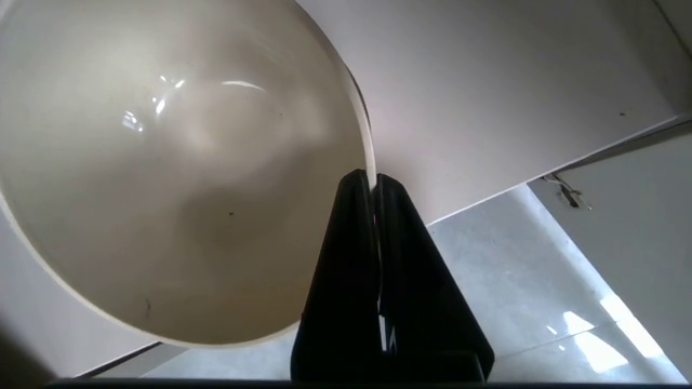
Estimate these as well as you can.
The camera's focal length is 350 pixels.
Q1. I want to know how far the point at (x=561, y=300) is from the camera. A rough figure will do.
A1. ~53 centimetres

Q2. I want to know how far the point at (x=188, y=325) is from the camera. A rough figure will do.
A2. ~16 centimetres

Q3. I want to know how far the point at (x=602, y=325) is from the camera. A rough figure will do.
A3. ~51 centimetres

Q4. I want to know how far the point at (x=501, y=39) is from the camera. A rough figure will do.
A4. ~17 centimetres

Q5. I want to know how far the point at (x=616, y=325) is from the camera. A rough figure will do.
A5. ~51 centimetres

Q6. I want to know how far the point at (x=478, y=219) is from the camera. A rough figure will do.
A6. ~57 centimetres

